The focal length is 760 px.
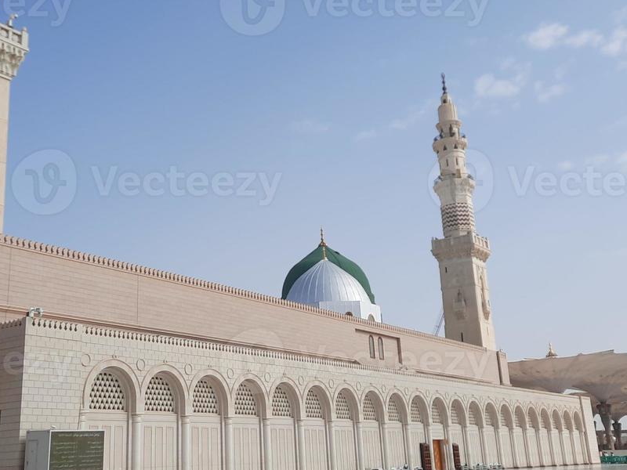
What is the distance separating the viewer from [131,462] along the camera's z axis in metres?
21.9

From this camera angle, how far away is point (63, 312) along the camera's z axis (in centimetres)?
2555

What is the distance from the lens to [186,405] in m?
23.8

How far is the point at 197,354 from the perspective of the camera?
81.1 ft

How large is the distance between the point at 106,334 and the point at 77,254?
5983mm

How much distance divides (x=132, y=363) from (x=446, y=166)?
38.1 meters

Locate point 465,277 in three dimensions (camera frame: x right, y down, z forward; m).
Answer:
(10.56, 2.98, 54.72)

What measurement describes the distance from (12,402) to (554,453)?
42.2m

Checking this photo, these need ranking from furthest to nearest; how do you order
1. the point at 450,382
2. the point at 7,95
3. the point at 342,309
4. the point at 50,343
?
the point at 342,309, the point at 450,382, the point at 7,95, the point at 50,343

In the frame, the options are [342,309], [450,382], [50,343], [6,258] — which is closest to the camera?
[50,343]

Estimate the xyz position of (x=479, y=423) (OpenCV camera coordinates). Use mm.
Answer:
(9042, 10358, 43294)

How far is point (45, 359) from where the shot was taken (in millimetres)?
19868

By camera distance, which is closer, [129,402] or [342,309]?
[129,402]

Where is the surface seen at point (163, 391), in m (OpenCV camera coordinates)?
(-4.72, 4.91, 23.70)

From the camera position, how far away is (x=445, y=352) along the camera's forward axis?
1945 inches

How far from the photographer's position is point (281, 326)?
118 ft

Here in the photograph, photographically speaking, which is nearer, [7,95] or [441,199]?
[7,95]

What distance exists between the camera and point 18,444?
741 inches

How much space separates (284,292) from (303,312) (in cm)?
2032

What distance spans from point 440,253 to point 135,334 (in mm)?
36010

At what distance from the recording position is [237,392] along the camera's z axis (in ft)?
86.1

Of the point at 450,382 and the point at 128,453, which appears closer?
the point at 128,453

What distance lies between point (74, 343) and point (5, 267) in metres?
5.41
